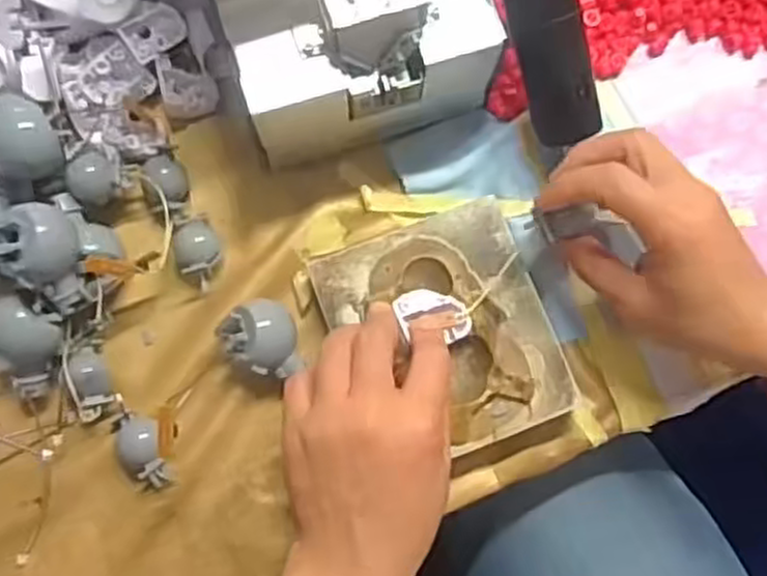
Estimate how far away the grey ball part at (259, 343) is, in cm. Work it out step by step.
Edges: (215, 333), (297, 333)
True span ≈ 4.0 cm
Apparent span = 297 − 215 = 82 px
Focal length ≈ 800 px
Distance from the camera = focal length × true span / apparent span = 800 × 4.0 / 82 = 39.0 cm
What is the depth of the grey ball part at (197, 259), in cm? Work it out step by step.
Edges: (193, 218), (204, 292)
True span ≈ 3.8 cm
Apparent span = √((204 − 193)² + (292 − 218)²) = 75 px
Distance from the camera = focal length × true span / apparent span = 800 × 3.8 / 75 = 40.5 cm
